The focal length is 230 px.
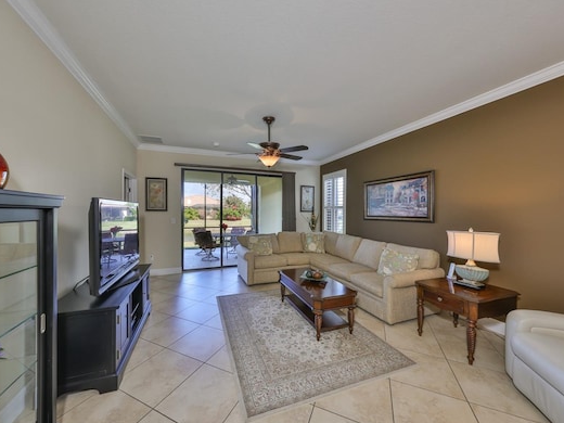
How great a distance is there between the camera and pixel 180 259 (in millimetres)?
4973

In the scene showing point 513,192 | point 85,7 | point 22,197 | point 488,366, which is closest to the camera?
point 22,197

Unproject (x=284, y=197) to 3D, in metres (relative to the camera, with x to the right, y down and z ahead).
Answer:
(0.03, -0.36, 6.02)

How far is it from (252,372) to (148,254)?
376 cm

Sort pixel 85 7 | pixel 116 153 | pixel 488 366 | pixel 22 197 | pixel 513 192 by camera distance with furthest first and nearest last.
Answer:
1. pixel 116 153
2. pixel 513 192
3. pixel 488 366
4. pixel 85 7
5. pixel 22 197

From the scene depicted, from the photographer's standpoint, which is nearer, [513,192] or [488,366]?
[488,366]

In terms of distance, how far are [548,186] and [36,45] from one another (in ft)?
15.2

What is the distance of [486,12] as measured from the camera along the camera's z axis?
1.68 meters

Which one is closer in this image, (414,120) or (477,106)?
(477,106)

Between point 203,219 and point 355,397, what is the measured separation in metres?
4.47

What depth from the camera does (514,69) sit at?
2359mm

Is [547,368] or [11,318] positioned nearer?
[11,318]

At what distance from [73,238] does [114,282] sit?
61cm

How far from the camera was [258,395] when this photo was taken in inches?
68.3

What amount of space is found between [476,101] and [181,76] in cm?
340

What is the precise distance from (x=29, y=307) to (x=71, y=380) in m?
0.95

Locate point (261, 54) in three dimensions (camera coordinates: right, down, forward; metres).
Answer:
(-0.19, -1.38, 2.03)

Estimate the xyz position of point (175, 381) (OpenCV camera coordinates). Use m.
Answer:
(-0.88, 1.38, 1.85)

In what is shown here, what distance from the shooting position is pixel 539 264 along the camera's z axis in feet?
8.07

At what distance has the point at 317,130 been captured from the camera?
3.96m

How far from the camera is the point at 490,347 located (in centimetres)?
244

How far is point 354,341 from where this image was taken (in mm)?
2485

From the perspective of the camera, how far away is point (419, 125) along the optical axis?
3629mm
